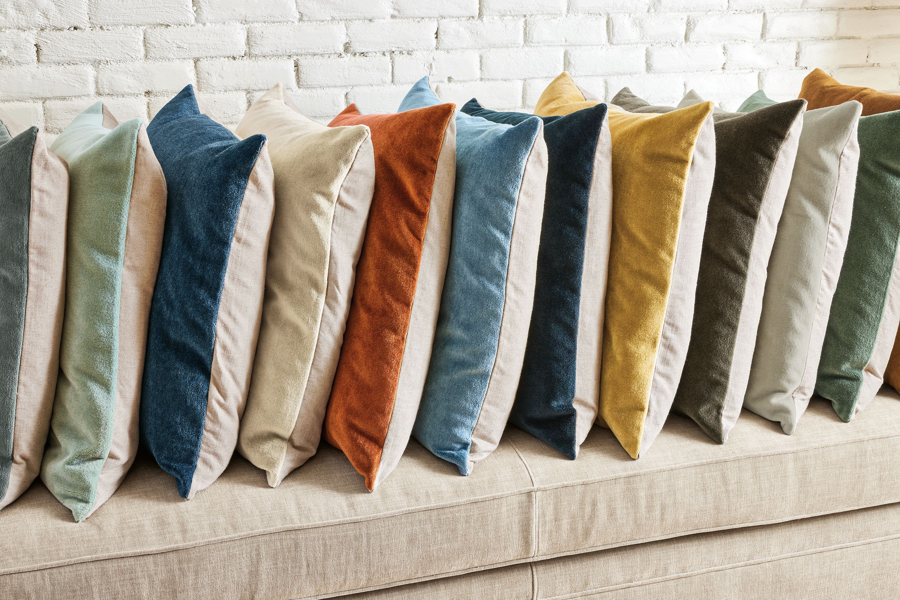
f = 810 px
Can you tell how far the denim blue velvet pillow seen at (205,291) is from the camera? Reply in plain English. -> Somewhere near 0.954 m.
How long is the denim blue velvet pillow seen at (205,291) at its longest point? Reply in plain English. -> 0.488 m end to end.
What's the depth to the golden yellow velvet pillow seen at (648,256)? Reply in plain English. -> About 1.035 m from the camera.
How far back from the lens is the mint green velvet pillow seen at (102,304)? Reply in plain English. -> Estimated at 0.942 m.
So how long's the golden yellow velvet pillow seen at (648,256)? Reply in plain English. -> That's around 0.441 m.
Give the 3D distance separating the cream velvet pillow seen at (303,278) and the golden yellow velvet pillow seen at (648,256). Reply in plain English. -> Close to 0.436 m.
